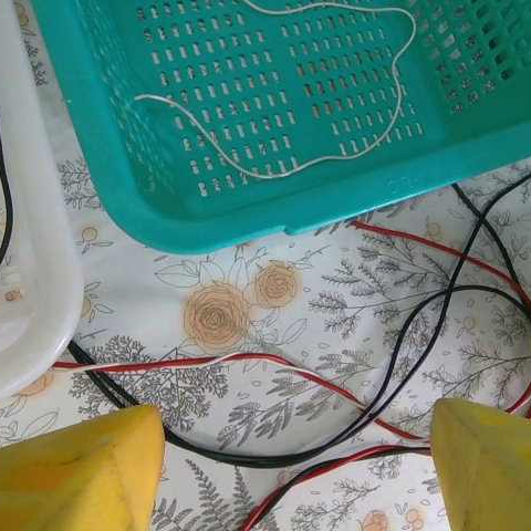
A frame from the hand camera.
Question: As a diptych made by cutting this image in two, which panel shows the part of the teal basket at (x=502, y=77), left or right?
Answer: Right.

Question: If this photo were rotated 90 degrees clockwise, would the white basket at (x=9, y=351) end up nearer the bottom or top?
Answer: Top.

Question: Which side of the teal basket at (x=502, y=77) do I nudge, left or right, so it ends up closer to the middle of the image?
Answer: Right.

